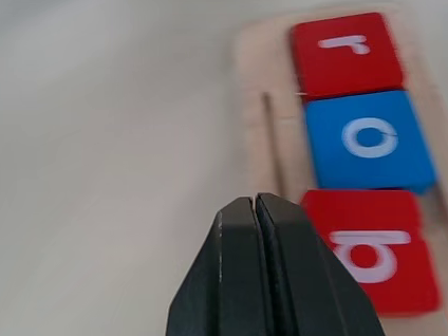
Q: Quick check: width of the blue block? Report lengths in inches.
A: approximately 1.3 inches
